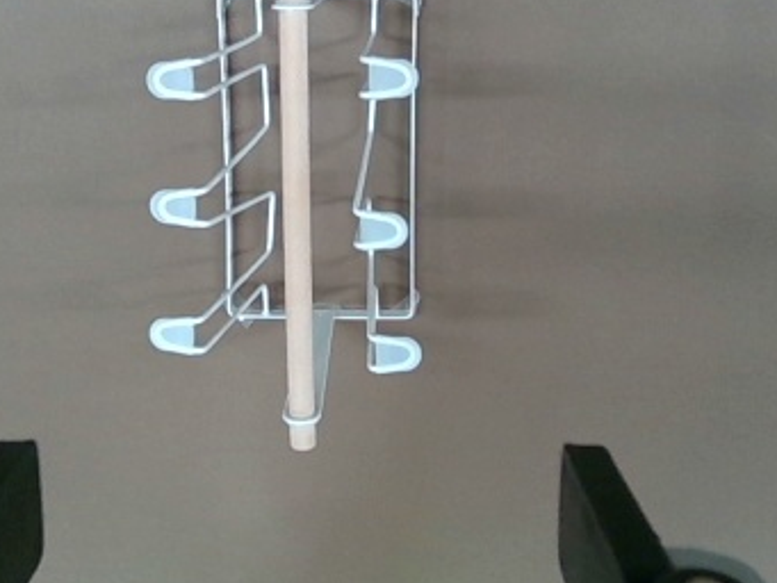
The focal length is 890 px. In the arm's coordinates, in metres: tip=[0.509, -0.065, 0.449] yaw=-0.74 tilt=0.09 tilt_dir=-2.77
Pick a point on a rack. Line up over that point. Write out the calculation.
Rack: at (292, 203)
Going straight down, the gripper lands at: (366, 145)
Gap right in the image ~ -0.032 m
Gap up in the image ~ -0.004 m
Image right, in the arm's axes = (cos(yaw), sin(yaw)) = (cos(-0.74), sin(-0.74)) = (0.738, -0.674)
Image up, in the arm's axes = (-sin(yaw), cos(yaw)) = (0.674, 0.738)
Move = gap right * image right + gap up * image up = -0.032 * (0.738, -0.674) + (-0.004) * (0.674, 0.738) = (-0.026, 0.019) m
Goal = tip + move = (0.509, -0.065) + (-0.026, 0.019) = (0.483, -0.046) m
Length of the move = sqrt((-0.026)**2 + 0.019**2) = 0.032 m
Already lined up (within 0.02 m)? 0.032 >= 0.02, so no
